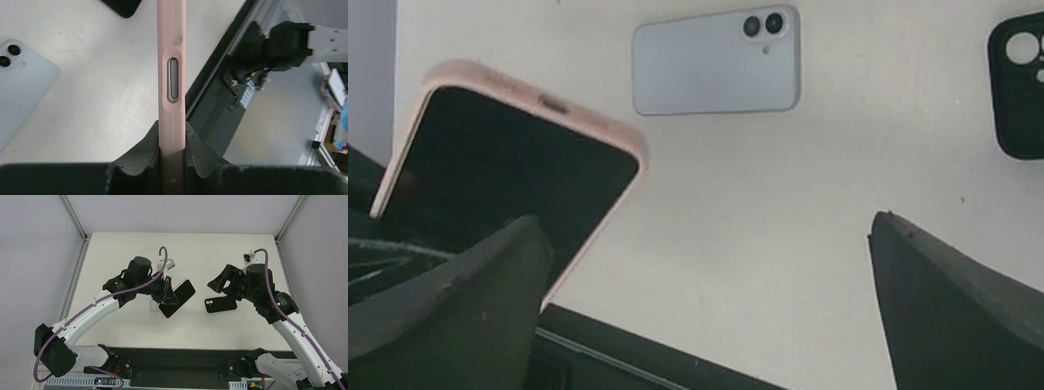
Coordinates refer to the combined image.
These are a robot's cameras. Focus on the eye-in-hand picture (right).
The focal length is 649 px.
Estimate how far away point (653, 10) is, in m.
0.500
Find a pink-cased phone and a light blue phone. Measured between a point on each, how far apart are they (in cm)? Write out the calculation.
Pink-cased phone: at (506, 169), depth ≈ 23.3 cm
Light blue phone: at (716, 60), depth ≈ 45.7 cm
Offset in the image plane ≈ 10.5 cm
Depth offset = 45.7 − 23.3 = 22.4 cm
Straight-line distance = √(offset in the image plane² + depth offset²) = √(10.5² + 22.4²) = 24.7 cm
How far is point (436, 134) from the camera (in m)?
0.221
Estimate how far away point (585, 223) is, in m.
0.252
